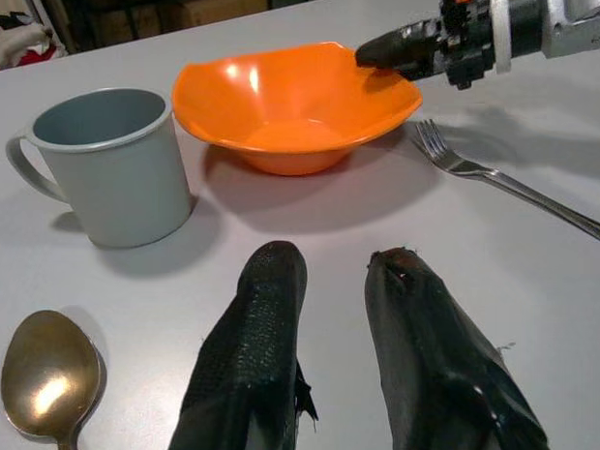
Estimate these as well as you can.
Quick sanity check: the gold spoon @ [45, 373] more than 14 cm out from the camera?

Yes

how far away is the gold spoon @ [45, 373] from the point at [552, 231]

Around 32.3 cm

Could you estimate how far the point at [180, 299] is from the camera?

Around 25.1 cm

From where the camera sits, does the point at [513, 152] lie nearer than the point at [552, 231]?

No

